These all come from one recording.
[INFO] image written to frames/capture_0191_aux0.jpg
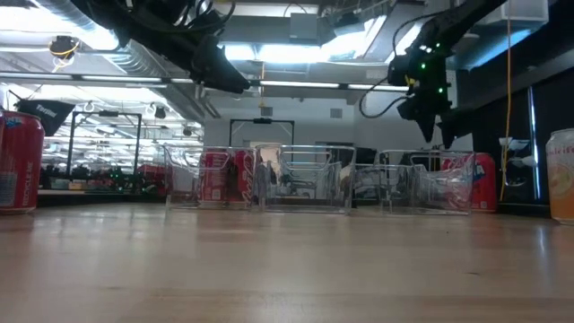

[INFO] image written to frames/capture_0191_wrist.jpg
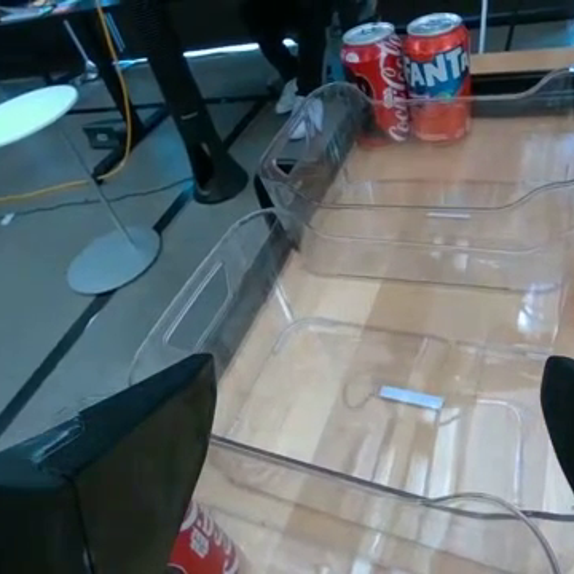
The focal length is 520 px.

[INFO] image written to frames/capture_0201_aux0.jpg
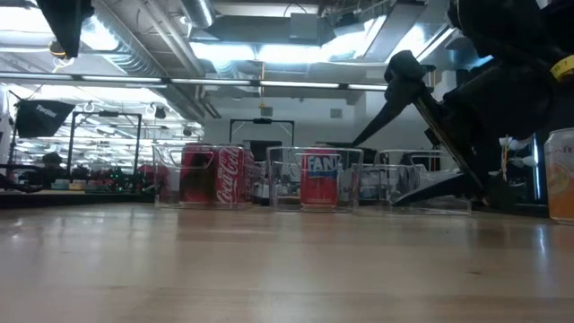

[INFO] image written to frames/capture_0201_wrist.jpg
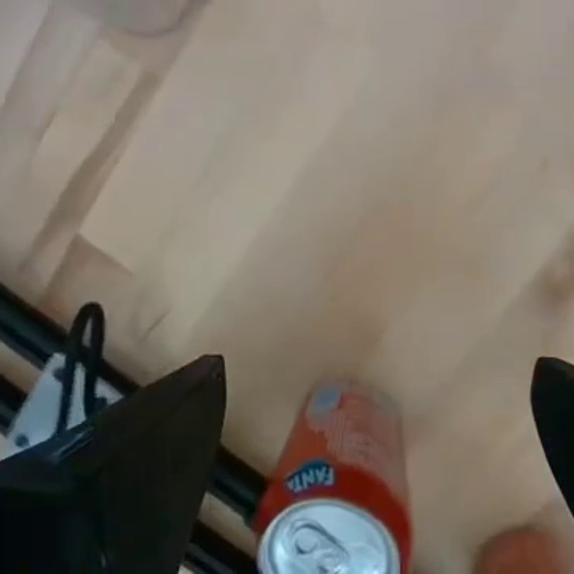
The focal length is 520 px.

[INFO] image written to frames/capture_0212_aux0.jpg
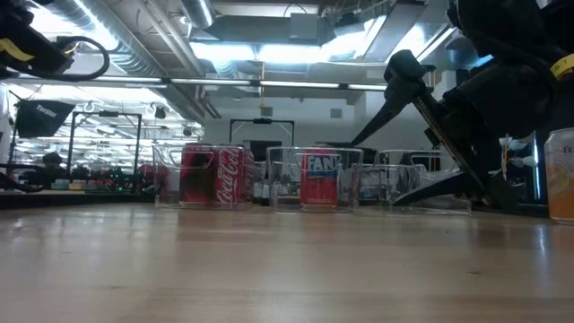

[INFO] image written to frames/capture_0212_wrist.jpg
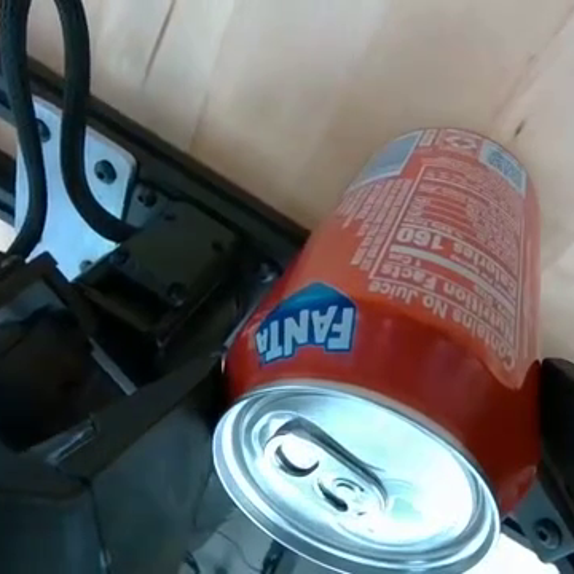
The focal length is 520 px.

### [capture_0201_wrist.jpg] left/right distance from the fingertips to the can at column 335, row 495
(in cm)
0.3 cm to the left

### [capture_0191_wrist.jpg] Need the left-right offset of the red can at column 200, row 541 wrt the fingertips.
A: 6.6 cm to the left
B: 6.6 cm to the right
A

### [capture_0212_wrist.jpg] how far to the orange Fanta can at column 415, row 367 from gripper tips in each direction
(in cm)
0.6 cm to the right, 1.6 cm up, 2.3 cm back

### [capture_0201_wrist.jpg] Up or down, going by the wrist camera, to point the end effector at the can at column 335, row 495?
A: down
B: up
A

